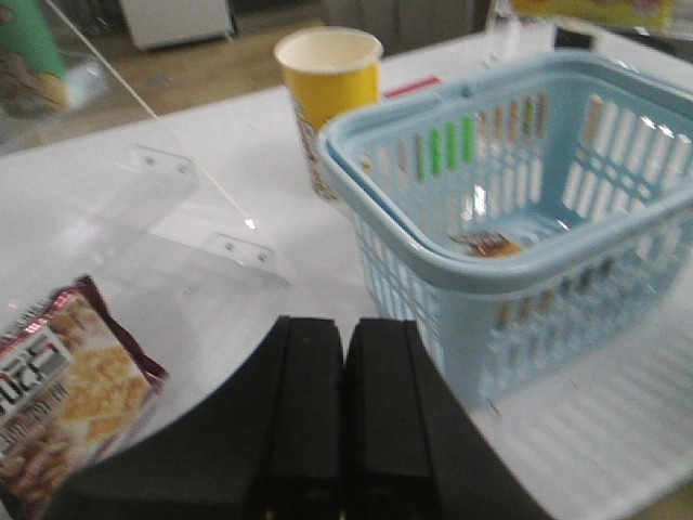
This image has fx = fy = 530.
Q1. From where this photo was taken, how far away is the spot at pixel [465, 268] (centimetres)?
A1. 30.8

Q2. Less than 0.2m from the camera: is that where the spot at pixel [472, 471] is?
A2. yes

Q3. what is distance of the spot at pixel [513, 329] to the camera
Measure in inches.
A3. 14.9

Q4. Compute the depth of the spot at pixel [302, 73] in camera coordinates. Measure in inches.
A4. 22.4

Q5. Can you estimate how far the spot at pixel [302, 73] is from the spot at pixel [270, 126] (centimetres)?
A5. 29.8

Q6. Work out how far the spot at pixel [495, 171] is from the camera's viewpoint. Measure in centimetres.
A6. 56.1

